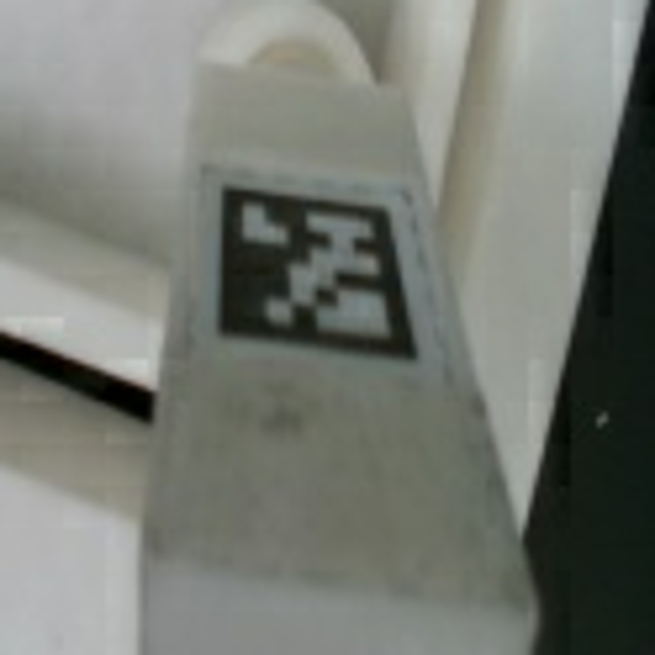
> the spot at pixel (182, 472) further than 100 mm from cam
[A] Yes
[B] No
[B] No
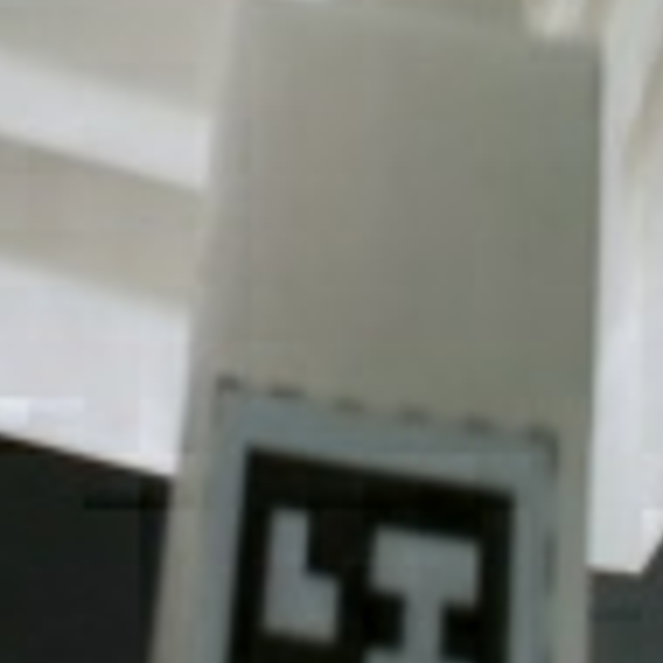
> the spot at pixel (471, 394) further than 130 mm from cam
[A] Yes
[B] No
[B] No
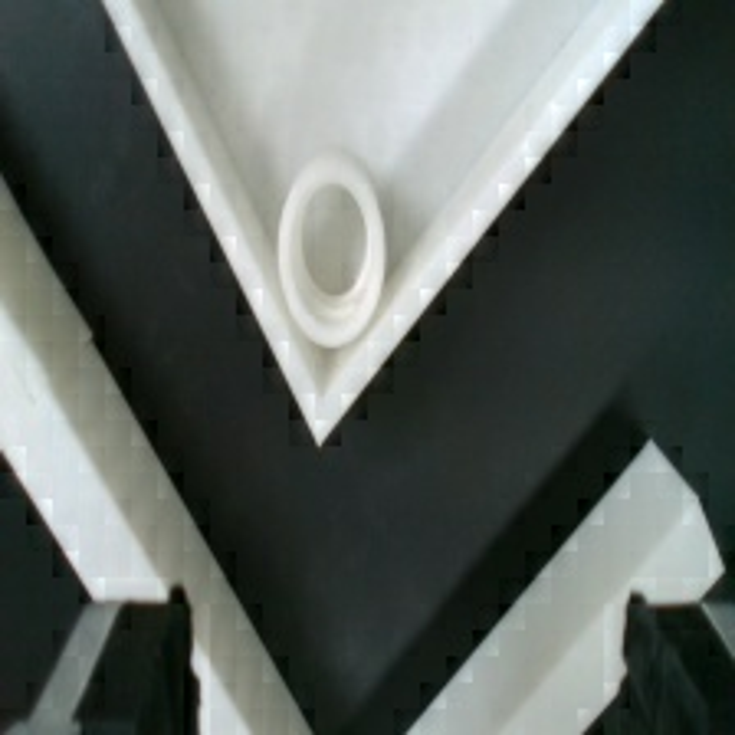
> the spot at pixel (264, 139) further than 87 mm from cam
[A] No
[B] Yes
[B] Yes
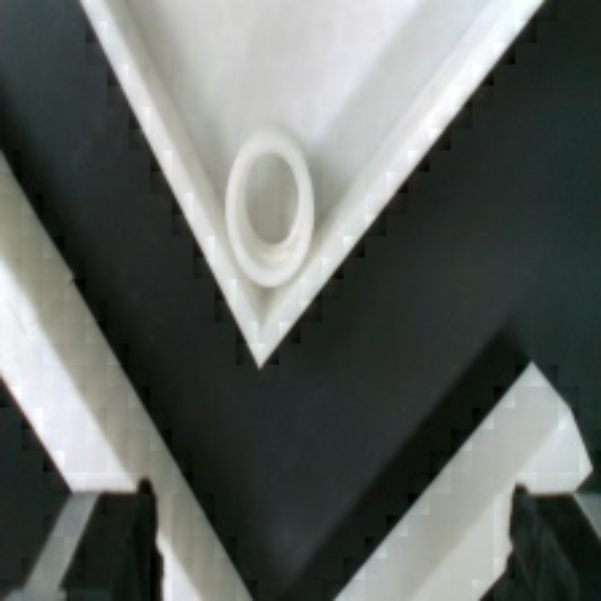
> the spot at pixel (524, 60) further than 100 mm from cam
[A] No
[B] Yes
[B] Yes
